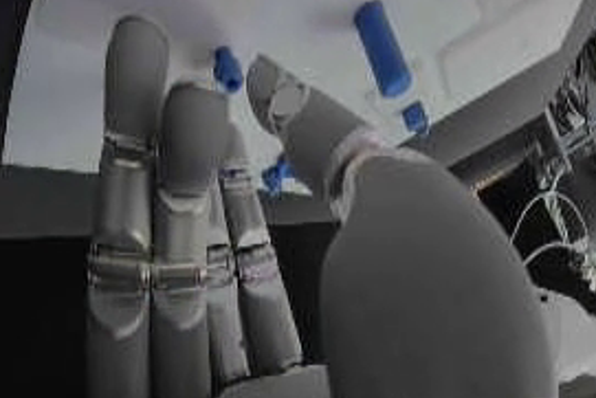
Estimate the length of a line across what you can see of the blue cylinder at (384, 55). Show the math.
True size ≈ 4.0 cm
Edge pixels: (364, 6), (400, 93)
Apparent size = sqrt((400 - 364)^2 + (93 - 6)^2) = 94 px
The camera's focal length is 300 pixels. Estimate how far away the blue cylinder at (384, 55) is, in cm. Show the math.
Distance = focal length * true size / apparent size = 300 * 4.0 / 94 = 12.8 cm
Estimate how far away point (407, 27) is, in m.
0.173
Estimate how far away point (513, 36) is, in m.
0.219
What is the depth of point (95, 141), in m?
0.158
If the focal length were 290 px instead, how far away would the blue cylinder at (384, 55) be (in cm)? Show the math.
Distance = focal length * true size / apparent size = 290 * 4.0 / 94 = 12.3 cm
